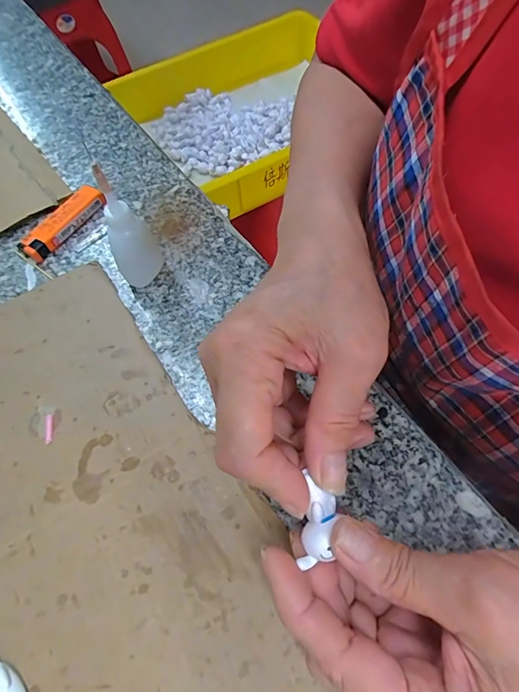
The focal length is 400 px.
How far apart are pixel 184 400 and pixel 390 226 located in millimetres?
158

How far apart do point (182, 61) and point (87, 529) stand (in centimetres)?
90.3

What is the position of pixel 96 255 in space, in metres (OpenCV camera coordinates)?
(-0.130, -0.072, 0.320)

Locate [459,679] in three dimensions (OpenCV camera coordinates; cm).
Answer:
(6.6, 11.0, 13.2)

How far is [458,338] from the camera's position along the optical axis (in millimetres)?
164

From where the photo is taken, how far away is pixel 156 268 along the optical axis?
0.30 metres

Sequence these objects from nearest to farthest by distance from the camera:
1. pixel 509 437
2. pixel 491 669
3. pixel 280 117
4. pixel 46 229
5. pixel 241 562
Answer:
1. pixel 491 669
2. pixel 509 437
3. pixel 241 562
4. pixel 46 229
5. pixel 280 117

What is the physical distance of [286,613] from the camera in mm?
148

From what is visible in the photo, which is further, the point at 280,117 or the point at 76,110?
the point at 280,117

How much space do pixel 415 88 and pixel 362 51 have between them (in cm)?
8.9

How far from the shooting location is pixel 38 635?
0.640ft

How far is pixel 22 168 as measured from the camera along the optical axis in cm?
37.4

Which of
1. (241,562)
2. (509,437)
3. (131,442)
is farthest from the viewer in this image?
(131,442)

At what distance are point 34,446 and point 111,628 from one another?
11.1cm

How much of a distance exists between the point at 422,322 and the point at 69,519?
0.21 meters

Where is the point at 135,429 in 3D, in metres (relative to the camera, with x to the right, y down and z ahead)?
(-0.075, 0.051, 0.242)

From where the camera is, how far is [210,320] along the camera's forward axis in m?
0.28

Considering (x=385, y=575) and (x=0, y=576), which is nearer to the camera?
(x=385, y=575)

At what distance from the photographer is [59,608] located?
0.655ft

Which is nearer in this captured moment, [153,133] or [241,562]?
[241,562]

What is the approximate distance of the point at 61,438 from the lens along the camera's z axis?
243 millimetres

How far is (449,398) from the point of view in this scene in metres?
0.20

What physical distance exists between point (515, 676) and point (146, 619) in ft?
0.51
